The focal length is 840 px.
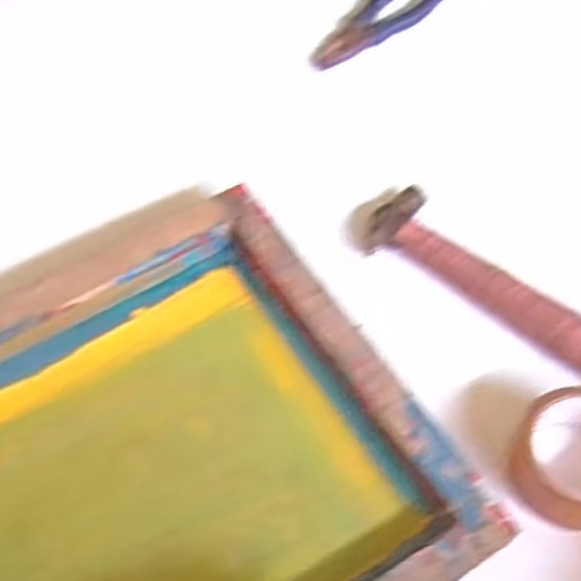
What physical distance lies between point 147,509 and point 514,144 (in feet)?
1.539

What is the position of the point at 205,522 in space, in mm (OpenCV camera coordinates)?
(-61, 167, 605)

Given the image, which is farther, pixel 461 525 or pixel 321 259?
pixel 321 259

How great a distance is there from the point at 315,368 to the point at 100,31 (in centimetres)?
45.3

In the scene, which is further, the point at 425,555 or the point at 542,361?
the point at 542,361

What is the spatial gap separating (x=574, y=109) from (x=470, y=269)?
22.6cm

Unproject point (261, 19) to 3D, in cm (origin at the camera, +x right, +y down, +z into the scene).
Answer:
(-2.9, -27.6, 87.6)

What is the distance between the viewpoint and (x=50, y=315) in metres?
0.649

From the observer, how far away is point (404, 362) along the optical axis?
697 millimetres

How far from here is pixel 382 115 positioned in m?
0.821

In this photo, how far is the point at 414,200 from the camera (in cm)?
73.6

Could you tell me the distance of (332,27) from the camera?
0.859 metres

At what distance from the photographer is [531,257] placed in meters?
0.721

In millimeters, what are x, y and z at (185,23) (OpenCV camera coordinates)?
(-107, -274, 885)

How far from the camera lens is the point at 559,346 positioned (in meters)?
0.666

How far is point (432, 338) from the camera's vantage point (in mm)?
696

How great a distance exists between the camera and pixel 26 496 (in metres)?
0.610

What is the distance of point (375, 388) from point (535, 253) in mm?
207

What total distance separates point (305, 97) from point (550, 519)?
0.458 metres

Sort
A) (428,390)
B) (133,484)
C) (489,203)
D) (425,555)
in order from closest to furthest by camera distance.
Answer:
(425,555)
(133,484)
(428,390)
(489,203)

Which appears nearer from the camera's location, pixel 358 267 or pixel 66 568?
pixel 66 568

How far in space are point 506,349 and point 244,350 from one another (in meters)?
0.212

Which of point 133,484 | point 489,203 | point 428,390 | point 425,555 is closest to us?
point 425,555
